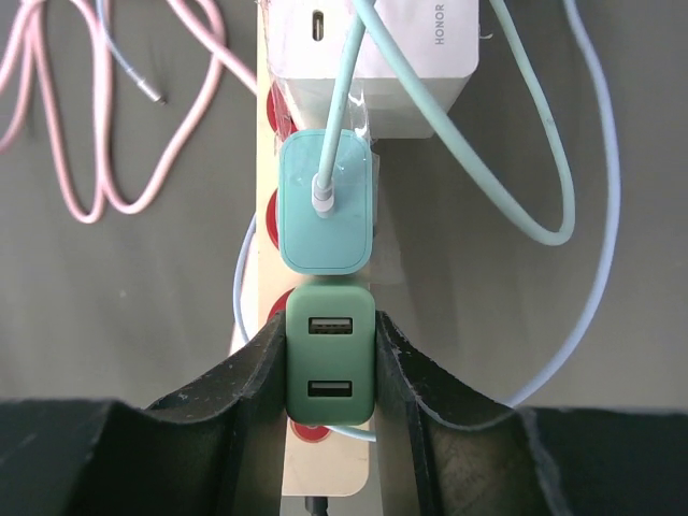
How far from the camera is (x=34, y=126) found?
37.9cm

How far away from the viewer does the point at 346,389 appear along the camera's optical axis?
12.1 cm

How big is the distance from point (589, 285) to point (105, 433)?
0.192 m

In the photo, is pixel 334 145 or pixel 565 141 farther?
pixel 565 141

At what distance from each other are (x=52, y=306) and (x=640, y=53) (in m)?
0.525

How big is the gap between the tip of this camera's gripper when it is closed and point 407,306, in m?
0.086

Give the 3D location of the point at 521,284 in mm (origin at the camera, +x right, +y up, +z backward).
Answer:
(82, -10, -194)

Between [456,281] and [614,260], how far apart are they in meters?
0.068

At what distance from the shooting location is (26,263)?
0.451 metres

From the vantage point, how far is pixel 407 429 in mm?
65

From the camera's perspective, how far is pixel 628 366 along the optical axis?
17.9 centimetres

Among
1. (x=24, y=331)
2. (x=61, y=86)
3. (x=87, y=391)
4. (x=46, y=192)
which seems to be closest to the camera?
(x=61, y=86)

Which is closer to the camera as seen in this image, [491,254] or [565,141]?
[565,141]

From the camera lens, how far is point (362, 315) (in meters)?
0.120

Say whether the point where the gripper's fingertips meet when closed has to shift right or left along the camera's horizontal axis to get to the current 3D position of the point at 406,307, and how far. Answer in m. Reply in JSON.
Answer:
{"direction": "right", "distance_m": 0.038}

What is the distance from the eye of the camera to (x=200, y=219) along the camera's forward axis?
0.967 feet

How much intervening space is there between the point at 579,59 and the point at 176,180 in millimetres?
252

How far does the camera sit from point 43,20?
1.103 feet

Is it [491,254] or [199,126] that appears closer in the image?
[491,254]

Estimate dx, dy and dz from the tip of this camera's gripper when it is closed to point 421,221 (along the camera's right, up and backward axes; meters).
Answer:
(0.043, 0.040, -0.063)

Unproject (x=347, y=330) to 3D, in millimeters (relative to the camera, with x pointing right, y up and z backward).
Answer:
(1, -20, -120)

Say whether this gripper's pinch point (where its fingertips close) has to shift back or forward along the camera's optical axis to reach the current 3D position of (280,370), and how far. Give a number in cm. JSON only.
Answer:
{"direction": "back", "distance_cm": 4.4}

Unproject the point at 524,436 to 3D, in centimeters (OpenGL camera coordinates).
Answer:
(1.4, -1.4, -3.3)

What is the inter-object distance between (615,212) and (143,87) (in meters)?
0.297

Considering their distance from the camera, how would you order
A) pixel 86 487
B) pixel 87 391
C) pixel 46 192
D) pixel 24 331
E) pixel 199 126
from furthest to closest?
1. pixel 24 331
2. pixel 87 391
3. pixel 46 192
4. pixel 199 126
5. pixel 86 487

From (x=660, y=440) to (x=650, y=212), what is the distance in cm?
16.4

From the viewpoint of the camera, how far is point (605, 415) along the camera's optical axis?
0.034 m
